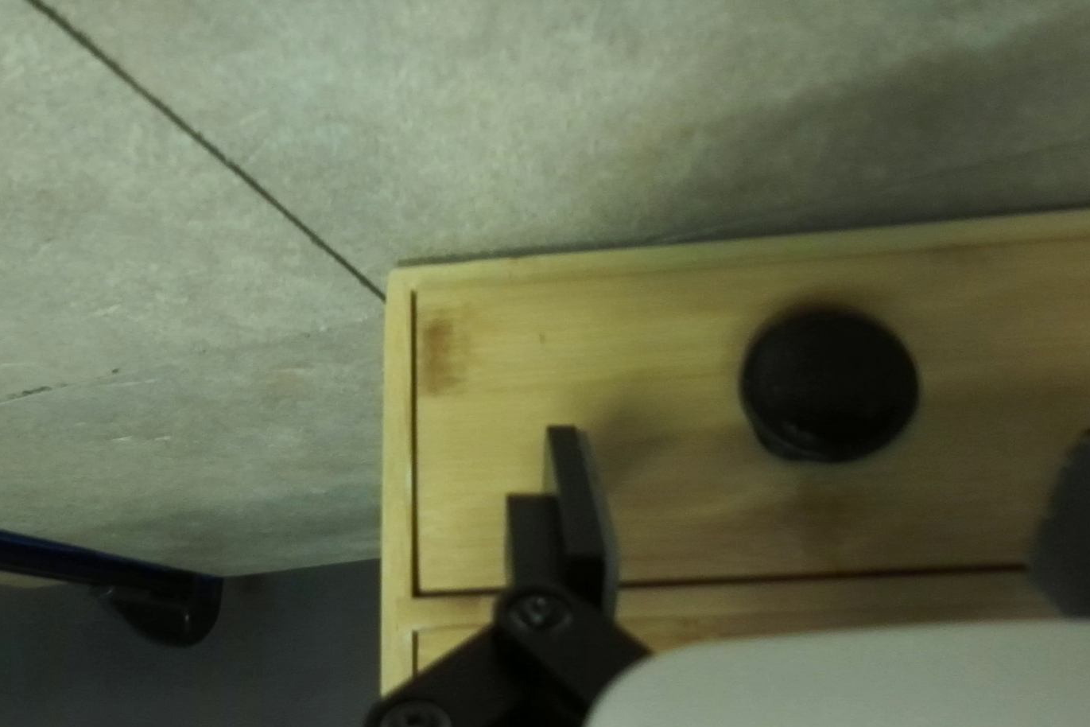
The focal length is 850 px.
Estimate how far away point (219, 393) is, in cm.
27.7
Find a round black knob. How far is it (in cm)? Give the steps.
Location: (828, 382)
Endpoints: (738, 383), (919, 383)
Apparent size = 919 − 738 = 181 px
True size ≈ 3.4 cm
Depth = focal length × true size / apparent size = 850 × 3.4 / 181 = 16.0 cm
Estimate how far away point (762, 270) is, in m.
0.187
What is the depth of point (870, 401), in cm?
16.7
